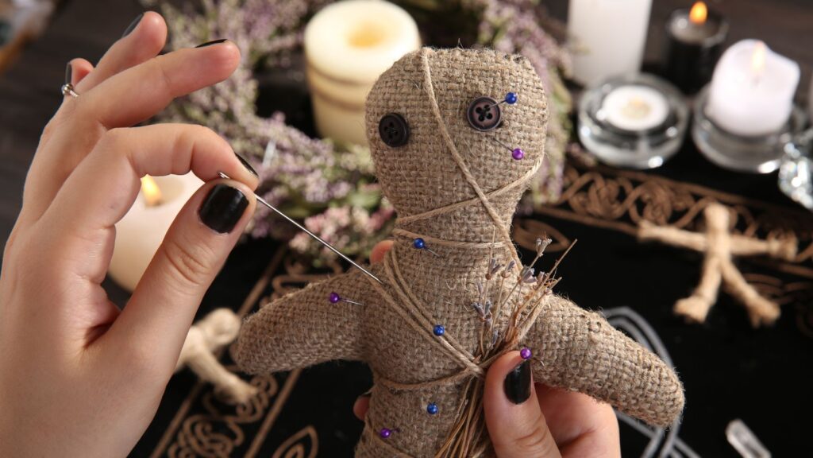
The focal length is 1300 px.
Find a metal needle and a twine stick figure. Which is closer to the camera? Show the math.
Metal needle: pixel (309, 232), depth: about 54.0 cm
Twine stick figure: pixel (721, 264), depth: about 74.0 cm
Comparison: 54.0 < 74.0
Closer: metal needle
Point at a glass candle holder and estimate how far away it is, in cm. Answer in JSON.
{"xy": [742, 144], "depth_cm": 79.9}
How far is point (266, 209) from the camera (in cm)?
75.2
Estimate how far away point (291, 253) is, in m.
0.763
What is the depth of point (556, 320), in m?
0.554
